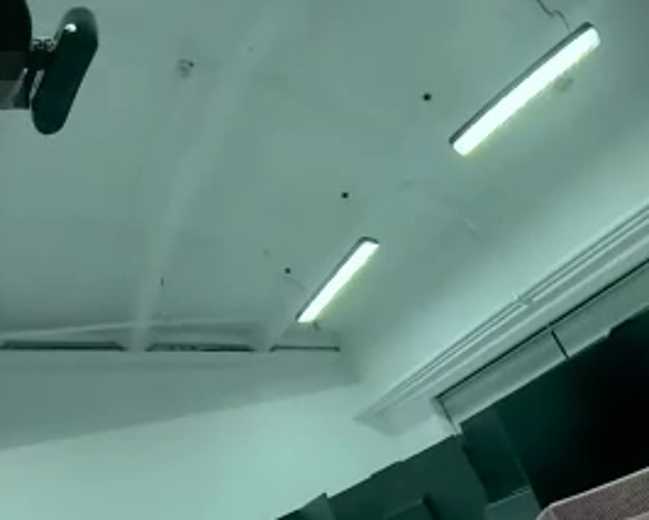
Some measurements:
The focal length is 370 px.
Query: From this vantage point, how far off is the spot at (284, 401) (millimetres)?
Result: 3915
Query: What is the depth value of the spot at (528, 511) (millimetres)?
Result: 500
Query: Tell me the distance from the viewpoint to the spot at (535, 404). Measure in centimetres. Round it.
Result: 40
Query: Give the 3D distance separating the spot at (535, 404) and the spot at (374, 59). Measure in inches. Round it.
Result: 95
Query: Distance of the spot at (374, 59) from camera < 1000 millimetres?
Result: no
